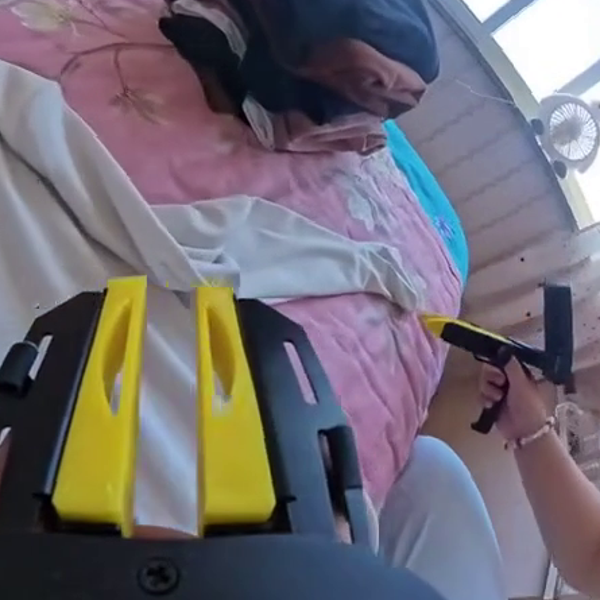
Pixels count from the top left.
Given the surface at (268, 397) and the surface at (108, 460), return the one closer to the camera.

surface at (108, 460)

Of the surface at (384, 422) and the surface at (451, 146), which sits deeper in the scene?

surface at (451, 146)

Which is nearer to us in this shot, the surface at (295, 591) or the surface at (498, 107)?

surface at (295, 591)

